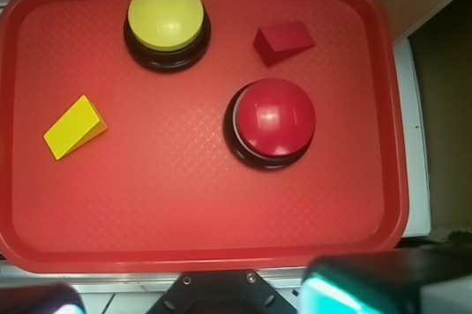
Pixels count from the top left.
Question: Were the red domed button at (272, 121) swapped with the small yellow wedge block at (75, 127), would the red domed button at (272, 121) move toward the left side of the frame?
Answer: yes

Question: If the pale-yellow domed button at (166, 21) were nudged slightly rightward in the image, would it get farther sideways from the red domed button at (272, 121)?
Answer: no

